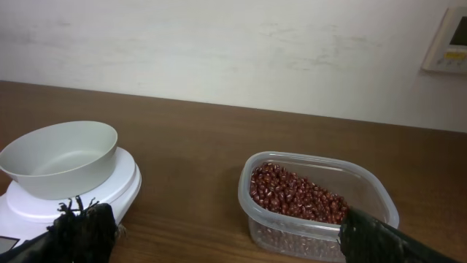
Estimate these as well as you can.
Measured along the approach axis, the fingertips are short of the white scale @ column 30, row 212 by 120 millimetres.
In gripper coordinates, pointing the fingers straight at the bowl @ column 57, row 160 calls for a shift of 241 millimetres to the left and 99 millimetres down.
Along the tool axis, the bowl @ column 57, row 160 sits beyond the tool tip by 203 millimetres.
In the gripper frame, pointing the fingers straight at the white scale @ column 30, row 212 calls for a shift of 218 millimetres to the left and 114 millimetres down.
